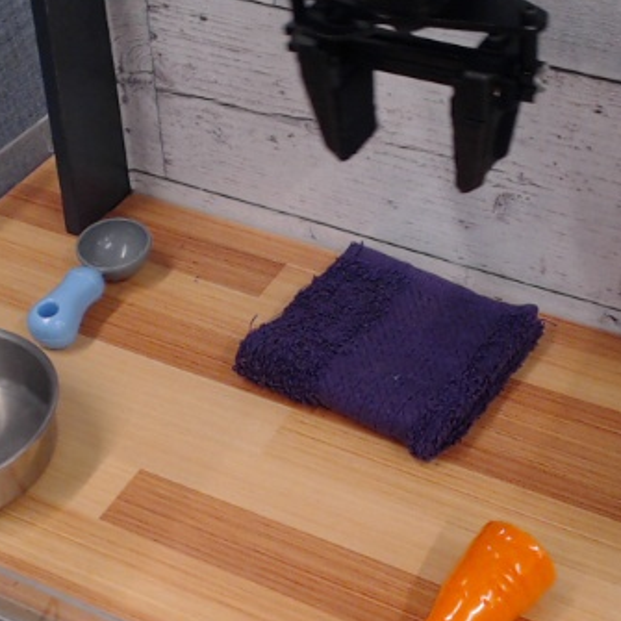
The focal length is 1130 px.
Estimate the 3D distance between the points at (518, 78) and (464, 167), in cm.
4.1
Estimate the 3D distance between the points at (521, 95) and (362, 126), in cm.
8.3
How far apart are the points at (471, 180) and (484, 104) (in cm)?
3.6
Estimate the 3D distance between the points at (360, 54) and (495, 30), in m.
0.06
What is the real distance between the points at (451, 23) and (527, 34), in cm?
2.6
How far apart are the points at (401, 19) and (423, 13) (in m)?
0.008
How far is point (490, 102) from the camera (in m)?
0.39
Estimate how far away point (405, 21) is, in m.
0.38
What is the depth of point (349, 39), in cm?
41.2
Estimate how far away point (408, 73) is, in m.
0.41
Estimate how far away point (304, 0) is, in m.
0.42
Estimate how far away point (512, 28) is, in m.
0.37
